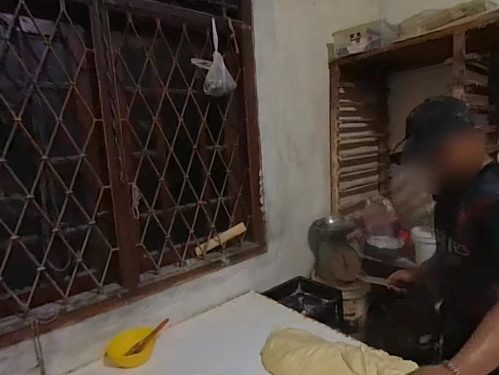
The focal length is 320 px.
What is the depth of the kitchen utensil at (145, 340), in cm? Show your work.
Opposite edges: (126, 355), (169, 319)
Physical size ≈ 19.9 cm
Size in the image = √((169 - 126)² + (355 - 319)²) = 56 px
Distance = focal length · physical size / size in the image = 320 · 19.9 / 56 = 113.7 cm
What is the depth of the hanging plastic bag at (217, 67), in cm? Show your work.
Opposite edges: (211, 18), (234, 89)
Physical size ≈ 31.7 cm
Size in the image = √((234 - 211)² + (89 - 18)²) = 75 px
Distance = focal length · physical size / size in the image = 320 · 31.7 / 75 = 135.3 cm
